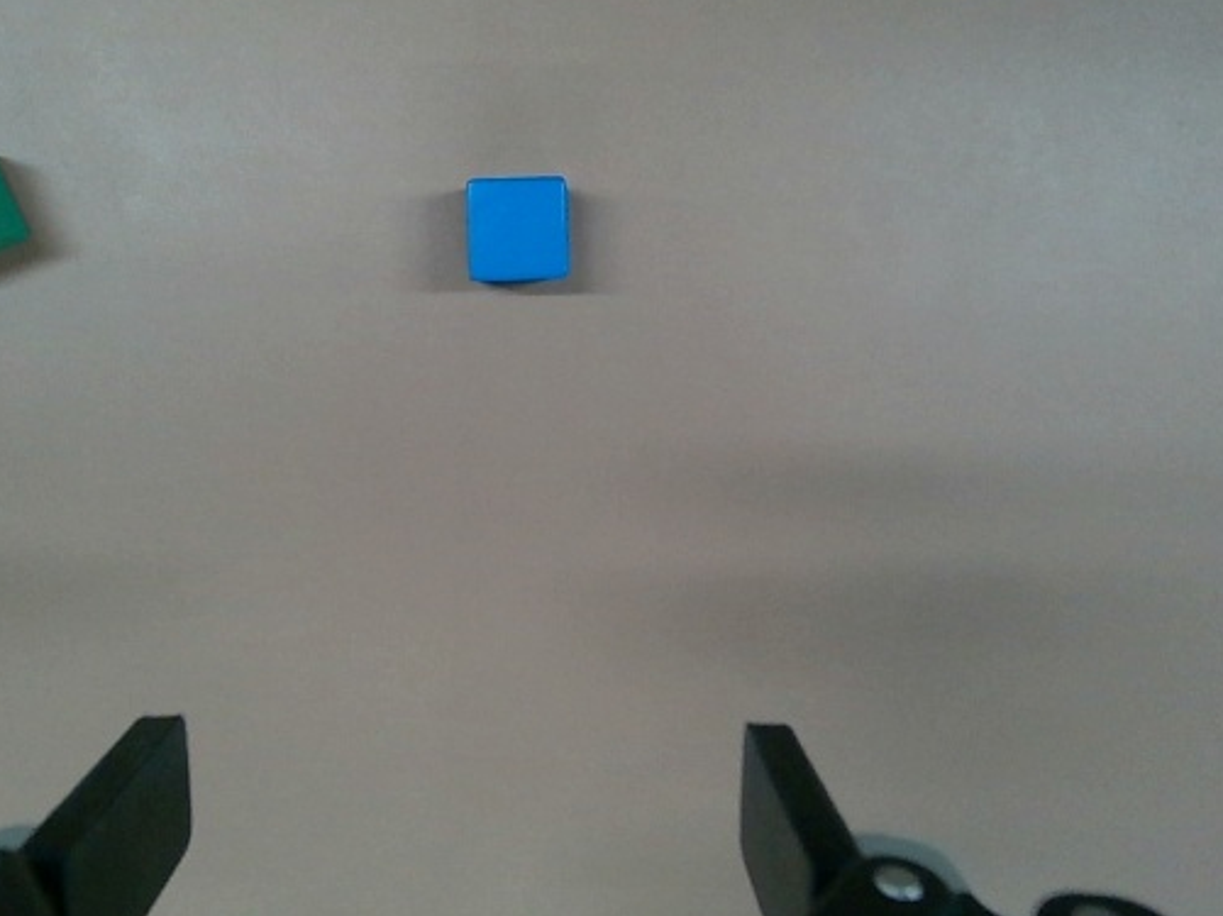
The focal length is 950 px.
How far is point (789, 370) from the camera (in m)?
0.528
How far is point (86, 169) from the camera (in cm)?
50.2
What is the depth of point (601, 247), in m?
0.516
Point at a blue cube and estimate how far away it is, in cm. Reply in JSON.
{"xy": [518, 228], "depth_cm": 46.4}
